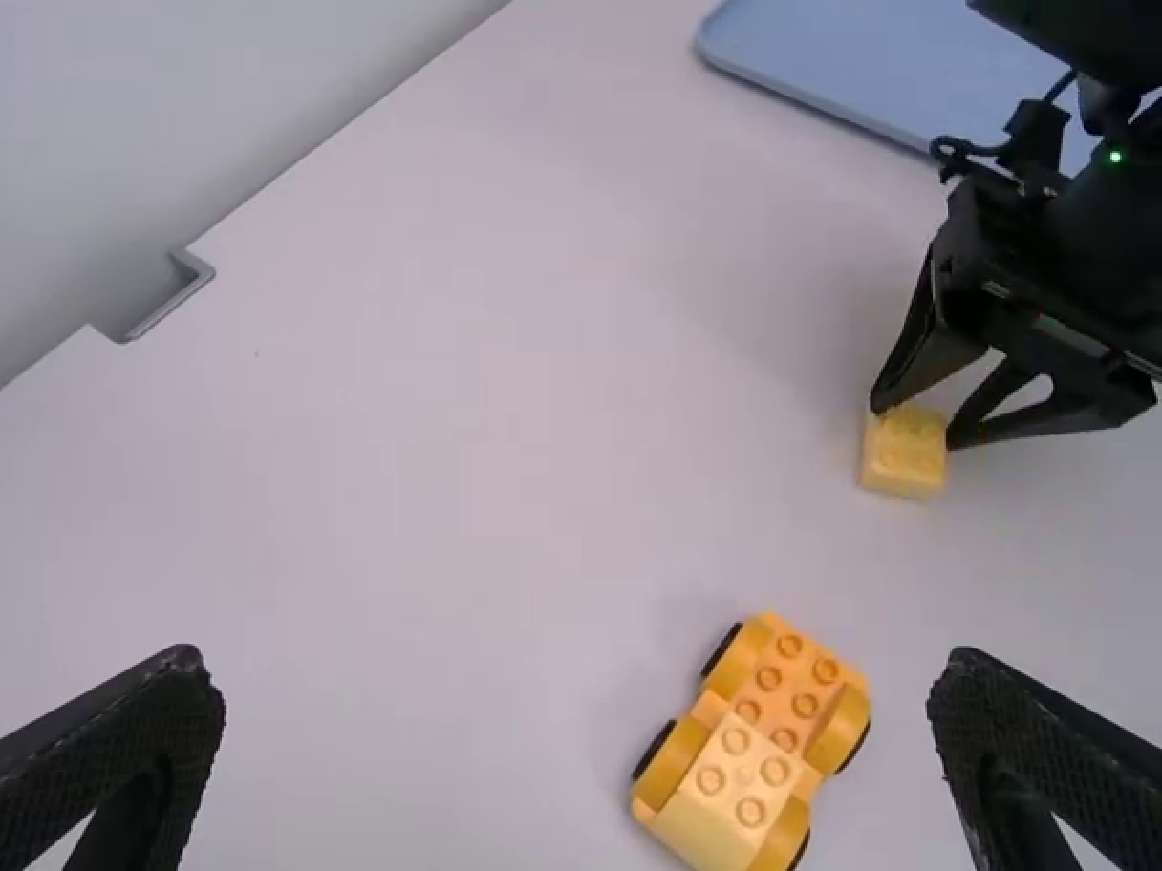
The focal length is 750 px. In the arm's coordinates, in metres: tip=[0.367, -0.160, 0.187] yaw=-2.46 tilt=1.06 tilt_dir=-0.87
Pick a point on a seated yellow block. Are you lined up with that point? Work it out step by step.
Seated yellow block: at (904, 440)
Where the gripper would land if lowered straight down: (590, 845)
Offset right in the image ~ 0.149 m
Offset up in the image ~ 0.161 m
Image right, in the arm's axes = (cos(yaw), sin(yaw)) = (cos(-2.46), sin(-2.46)) = (-0.777, -0.630)
Image up, in the arm's axes = (-sin(yaw), cos(yaw)) = (0.630, -0.777)
Move = offset right * image right + offset up * image up = 0.149 * (-0.777, -0.630) + 0.161 * (0.630, -0.777) = (-0.014, -0.219) m
Goal = tip + move = (0.367, -0.160) + (-0.014, -0.219) = (0.353, -0.379) m
Length of the move = sqrt((-0.014)**2 + (-0.219)**2) = 0.219 m
Lined up (within 0.02 m)? 0.219 >= 0.02, so no
